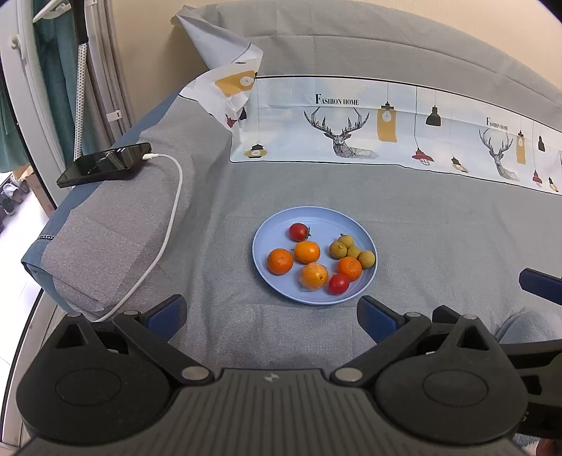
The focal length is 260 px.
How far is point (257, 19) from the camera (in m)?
0.52
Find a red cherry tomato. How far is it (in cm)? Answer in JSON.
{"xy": [338, 284], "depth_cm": 34.5}
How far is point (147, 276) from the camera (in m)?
0.24
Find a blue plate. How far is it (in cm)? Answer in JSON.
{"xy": [326, 223], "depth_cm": 44.3}
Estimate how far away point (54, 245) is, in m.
0.19
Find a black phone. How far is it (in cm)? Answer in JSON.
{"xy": [114, 163], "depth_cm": 29.0}
